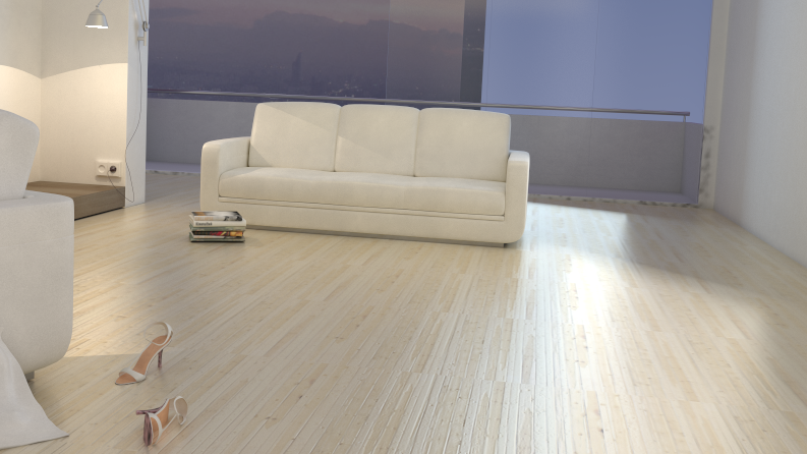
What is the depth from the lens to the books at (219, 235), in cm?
558.2
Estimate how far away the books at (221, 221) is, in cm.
557.7
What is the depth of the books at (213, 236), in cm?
558.6
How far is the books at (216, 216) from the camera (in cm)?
557.2
